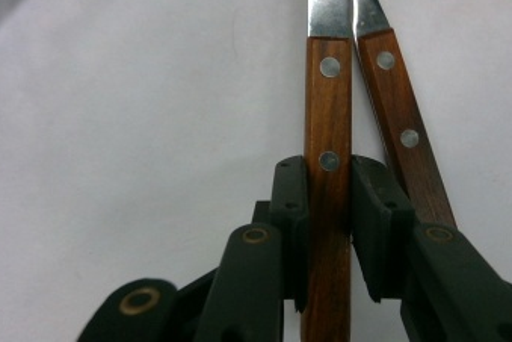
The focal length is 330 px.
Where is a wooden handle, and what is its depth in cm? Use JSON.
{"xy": [410, 156], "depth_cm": 10.9}
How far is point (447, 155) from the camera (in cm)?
11.7
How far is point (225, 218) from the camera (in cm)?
11.7
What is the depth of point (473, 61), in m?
0.116
